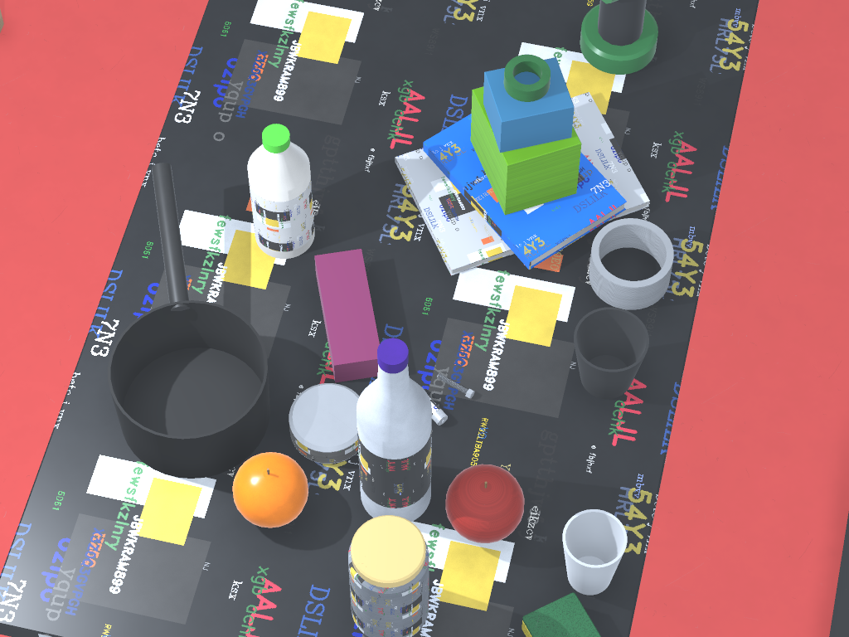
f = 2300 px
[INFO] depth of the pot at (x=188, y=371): 2.55 metres.
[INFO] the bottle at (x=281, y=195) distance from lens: 2.52 metres.
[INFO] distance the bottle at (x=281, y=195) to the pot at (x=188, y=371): 0.22 metres.
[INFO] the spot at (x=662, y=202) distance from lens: 2.67 metres.
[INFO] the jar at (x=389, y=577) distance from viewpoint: 2.26 metres.
